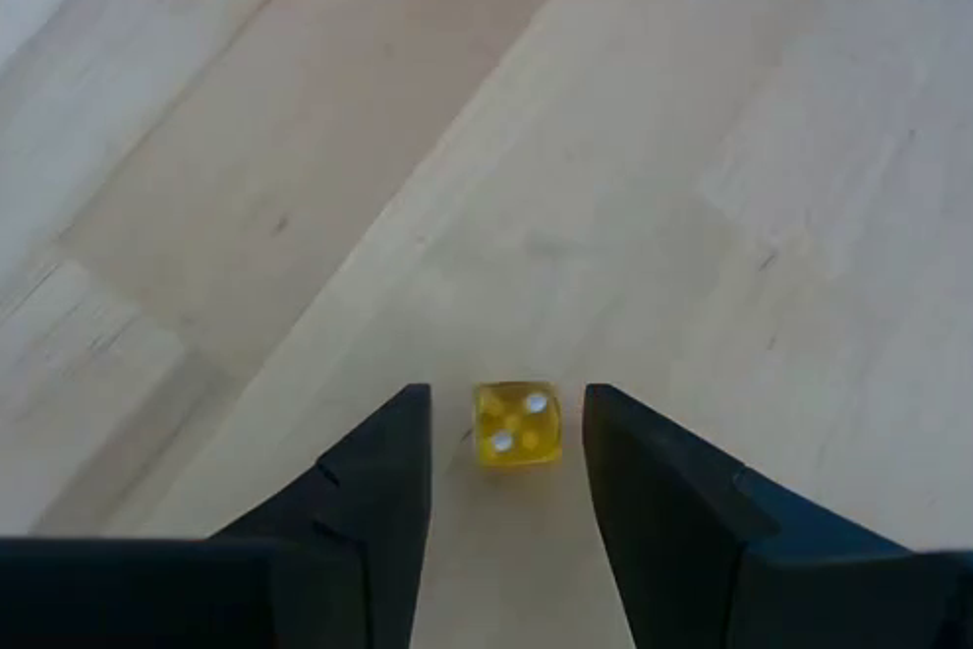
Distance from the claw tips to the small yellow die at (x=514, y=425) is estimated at 0.5 cm.
